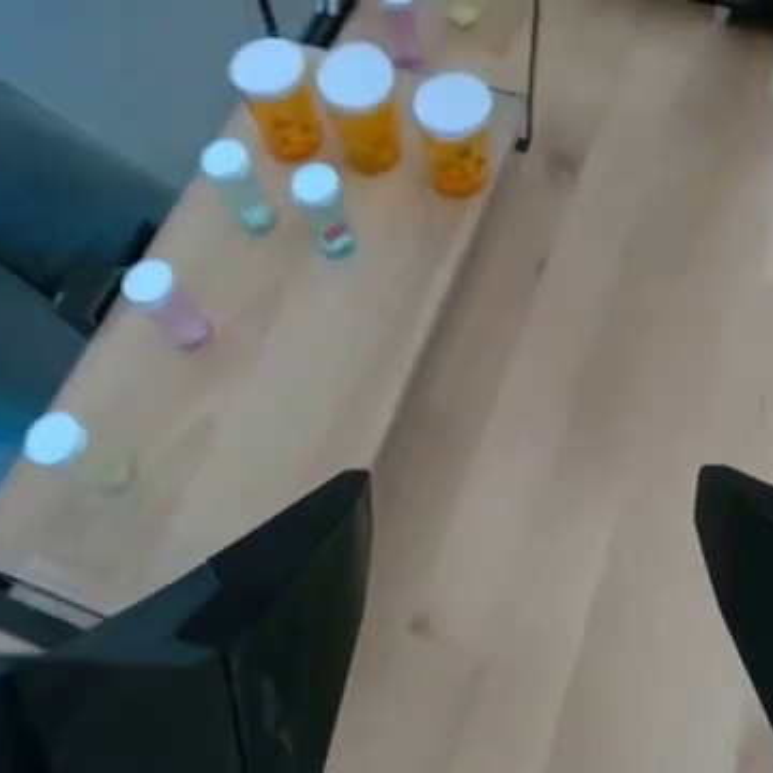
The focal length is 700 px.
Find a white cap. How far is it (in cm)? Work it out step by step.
Location: (454, 97)
Edges: (413, 106), (490, 106)
Size in pixels = 490 - 413 = 77 px
Physical size ≈ 4.5 cm
Depth = focal length * physical size / size in pixels = 700 * 4.5 / 77 = 40.9 cm
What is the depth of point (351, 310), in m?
0.429
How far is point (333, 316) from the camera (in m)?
0.428
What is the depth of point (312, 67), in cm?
49.7
